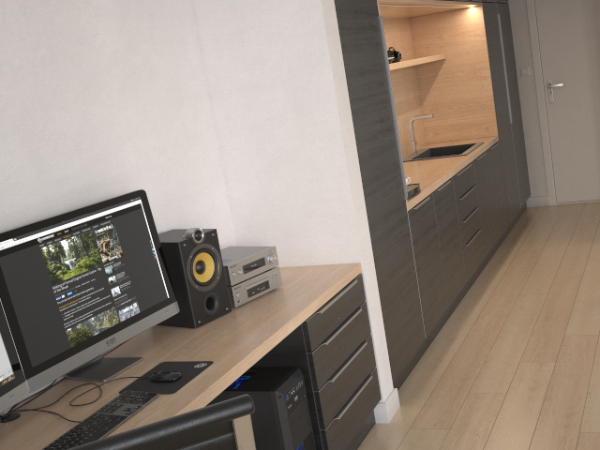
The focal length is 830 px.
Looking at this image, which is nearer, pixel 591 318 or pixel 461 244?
pixel 591 318

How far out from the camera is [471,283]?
5.60 meters

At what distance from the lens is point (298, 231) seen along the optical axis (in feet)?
12.1

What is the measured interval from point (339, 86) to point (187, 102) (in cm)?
65

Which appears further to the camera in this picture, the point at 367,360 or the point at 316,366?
the point at 367,360

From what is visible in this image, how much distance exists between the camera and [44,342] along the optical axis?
249cm

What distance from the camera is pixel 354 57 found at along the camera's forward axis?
12.2 feet

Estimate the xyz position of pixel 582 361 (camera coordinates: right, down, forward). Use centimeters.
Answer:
(139, 67, 403)

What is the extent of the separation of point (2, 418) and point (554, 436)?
2111mm

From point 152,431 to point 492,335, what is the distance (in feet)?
10.9

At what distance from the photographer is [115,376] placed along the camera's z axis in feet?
8.78

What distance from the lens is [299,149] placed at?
361 centimetres

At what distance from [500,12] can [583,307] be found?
10.6ft

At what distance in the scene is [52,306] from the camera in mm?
2534

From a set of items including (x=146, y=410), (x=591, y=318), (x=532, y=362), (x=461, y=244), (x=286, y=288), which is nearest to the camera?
(x=146, y=410)

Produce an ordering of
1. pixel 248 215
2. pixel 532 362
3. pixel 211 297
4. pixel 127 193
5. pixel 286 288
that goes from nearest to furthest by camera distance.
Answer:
pixel 127 193 → pixel 211 297 → pixel 286 288 → pixel 248 215 → pixel 532 362

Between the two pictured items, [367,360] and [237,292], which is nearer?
[237,292]

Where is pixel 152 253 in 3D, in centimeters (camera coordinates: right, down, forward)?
(-52, 10, 295)

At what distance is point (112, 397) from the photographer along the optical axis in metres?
2.49

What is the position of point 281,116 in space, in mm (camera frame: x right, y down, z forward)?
(-78, -469, 3604)

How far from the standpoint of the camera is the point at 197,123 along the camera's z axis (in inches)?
142

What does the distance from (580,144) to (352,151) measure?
180 inches

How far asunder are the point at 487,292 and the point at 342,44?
2.42 meters
